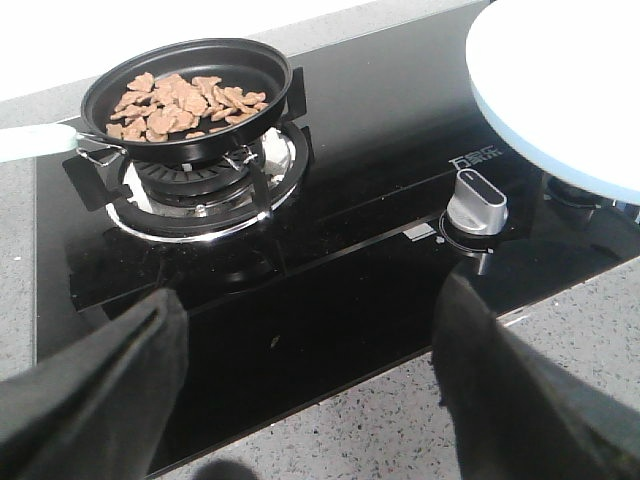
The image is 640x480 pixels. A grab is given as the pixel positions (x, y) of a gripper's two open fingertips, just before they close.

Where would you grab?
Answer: [[434, 213], [519, 224]]

